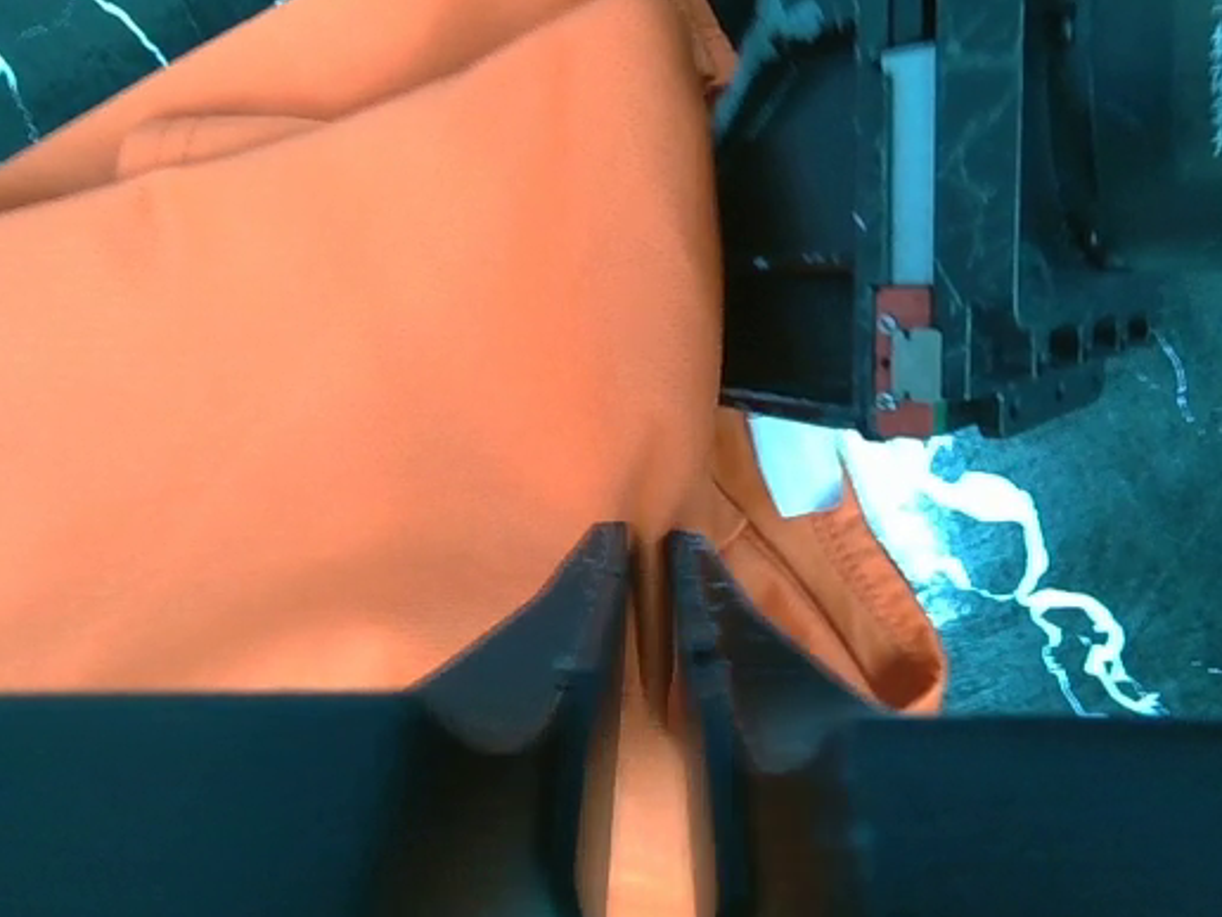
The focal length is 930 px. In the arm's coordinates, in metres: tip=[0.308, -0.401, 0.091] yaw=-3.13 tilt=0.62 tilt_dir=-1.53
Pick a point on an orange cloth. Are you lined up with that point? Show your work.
Orange cloth: pixel (287, 361)
Spot straight below the gripper: (650, 548)
Gap right in the image ≈ -0.077 m
Gap up in the image ≈ 0.022 m
Image right, in the arm's axes = (cos(yaw), sin(yaw)) = (cos(-3.13), sin(-3.13)) = (-1.000, -0.012)
Image up, in the arm's axes = (-sin(yaw), cos(yaw)) = (0.012, -1.000)
Move = gap right * image right + gap up * image up = -0.077 * (-1.000, -0.012) + 0.022 * (0.012, -1.000) = (0.077, -0.021) m
Target = tip + move = (0.308, -0.401) + (0.077, -0.021) = (0.385, -0.422) m
Length of the move = sqrt(0.077^2 + (-0.021)^2) = 0.080 m
Lined up (within 0.02 m)? 0.080 >= 0.02, so no
